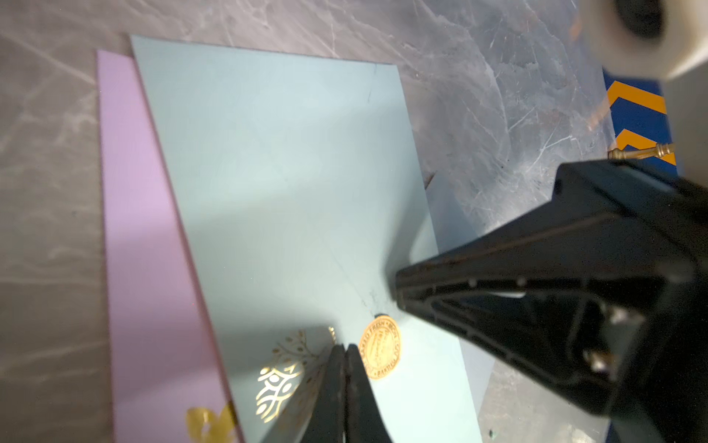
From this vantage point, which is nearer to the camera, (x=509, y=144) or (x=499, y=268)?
(x=499, y=268)

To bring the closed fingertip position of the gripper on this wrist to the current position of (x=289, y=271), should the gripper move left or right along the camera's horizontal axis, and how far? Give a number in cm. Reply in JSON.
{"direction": "left", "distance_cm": 2.1}

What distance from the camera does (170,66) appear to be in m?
0.076

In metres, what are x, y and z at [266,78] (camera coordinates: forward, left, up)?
(0.092, 0.030, 0.048)

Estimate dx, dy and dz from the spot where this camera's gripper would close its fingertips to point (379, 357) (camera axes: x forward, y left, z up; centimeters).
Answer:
(1.6, -1.5, -0.8)

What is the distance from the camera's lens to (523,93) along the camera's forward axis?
0.719 ft

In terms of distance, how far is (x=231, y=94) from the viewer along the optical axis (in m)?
0.085

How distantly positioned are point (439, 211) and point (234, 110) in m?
0.113

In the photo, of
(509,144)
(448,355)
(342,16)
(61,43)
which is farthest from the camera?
(509,144)

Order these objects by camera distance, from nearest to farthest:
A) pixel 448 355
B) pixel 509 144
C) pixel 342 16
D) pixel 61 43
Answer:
pixel 61 43, pixel 342 16, pixel 448 355, pixel 509 144

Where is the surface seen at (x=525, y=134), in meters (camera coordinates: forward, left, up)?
(0.216, -0.157, 0.067)

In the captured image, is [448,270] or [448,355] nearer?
[448,270]

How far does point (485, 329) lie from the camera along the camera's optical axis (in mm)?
105

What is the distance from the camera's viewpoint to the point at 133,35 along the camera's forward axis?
0.236ft

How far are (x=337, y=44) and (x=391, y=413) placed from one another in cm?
15.8

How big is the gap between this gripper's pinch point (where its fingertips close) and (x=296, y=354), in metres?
0.019

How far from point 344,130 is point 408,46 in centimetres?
7.1

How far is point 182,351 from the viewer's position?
72 mm

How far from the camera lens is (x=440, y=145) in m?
0.148

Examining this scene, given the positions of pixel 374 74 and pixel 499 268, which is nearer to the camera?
pixel 499 268

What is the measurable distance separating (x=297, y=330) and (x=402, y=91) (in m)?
0.121

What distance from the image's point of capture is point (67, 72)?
64 millimetres

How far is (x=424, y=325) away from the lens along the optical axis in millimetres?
128

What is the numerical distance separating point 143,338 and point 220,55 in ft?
0.279

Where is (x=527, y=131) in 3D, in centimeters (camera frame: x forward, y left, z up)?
(21.8, -15.9, 7.1)

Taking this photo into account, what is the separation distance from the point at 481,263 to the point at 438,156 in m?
0.070

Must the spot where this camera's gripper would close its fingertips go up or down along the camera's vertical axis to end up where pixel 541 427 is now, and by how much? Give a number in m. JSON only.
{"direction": "down", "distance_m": 0.103}
